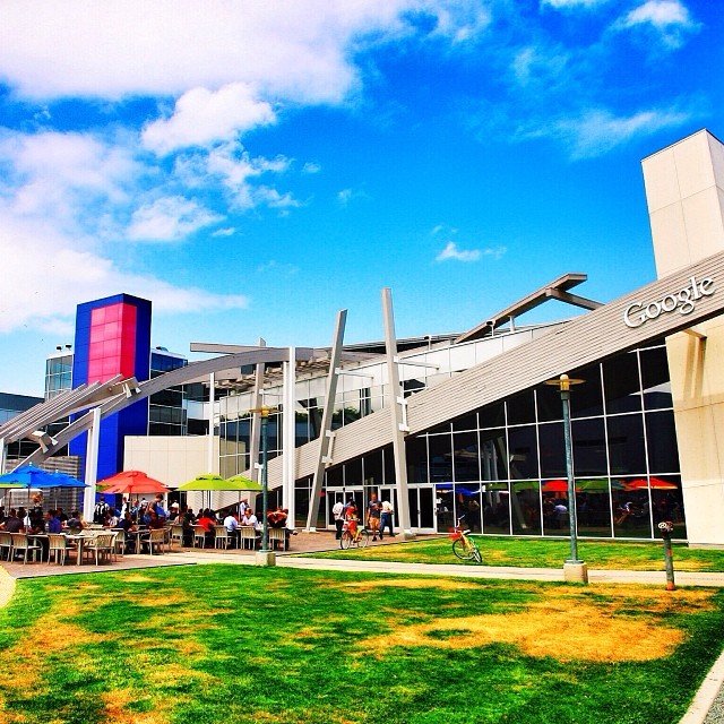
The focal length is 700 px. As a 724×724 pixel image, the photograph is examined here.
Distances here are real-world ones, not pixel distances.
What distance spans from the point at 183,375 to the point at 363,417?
977 centimetres

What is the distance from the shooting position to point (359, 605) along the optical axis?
11336mm

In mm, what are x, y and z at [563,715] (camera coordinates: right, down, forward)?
(1725, 3019, 5973)

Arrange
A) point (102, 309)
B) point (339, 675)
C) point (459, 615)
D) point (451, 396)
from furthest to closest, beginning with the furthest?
1. point (102, 309)
2. point (451, 396)
3. point (459, 615)
4. point (339, 675)

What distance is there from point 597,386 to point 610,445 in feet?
7.27

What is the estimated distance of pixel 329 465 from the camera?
32.9m

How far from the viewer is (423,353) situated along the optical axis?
3325 centimetres

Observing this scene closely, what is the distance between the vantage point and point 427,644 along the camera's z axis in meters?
8.55

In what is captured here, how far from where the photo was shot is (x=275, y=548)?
23.4m

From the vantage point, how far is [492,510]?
28.6m

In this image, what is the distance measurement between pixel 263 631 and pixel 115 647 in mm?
1893

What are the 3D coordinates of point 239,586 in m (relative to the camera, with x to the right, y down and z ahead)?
(-2.42, 4.43, 13.79)

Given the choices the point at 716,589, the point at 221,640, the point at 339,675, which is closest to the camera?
the point at 339,675

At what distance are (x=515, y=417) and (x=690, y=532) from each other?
8.11 metres

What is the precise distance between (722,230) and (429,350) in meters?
14.6

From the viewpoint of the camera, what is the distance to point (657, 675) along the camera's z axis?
7.16m

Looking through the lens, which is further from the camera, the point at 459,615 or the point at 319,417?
the point at 319,417

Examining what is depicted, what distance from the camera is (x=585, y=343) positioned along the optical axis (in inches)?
927

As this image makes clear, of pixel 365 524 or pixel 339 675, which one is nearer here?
pixel 339 675

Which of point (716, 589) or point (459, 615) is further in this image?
point (716, 589)

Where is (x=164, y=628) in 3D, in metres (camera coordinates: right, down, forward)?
(-2.69, 3.63, 9.53)

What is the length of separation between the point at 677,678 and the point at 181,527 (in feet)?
63.1

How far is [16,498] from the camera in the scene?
3891 cm
